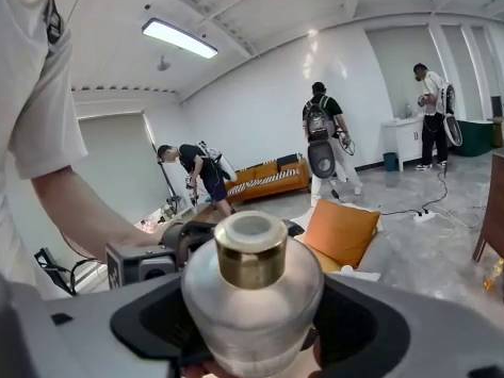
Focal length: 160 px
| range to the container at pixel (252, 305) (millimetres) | 59 |
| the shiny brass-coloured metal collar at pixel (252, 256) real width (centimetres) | 2.7 |
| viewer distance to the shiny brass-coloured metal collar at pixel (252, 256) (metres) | 0.058 |
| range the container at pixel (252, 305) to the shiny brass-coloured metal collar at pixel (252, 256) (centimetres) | 2.2 |
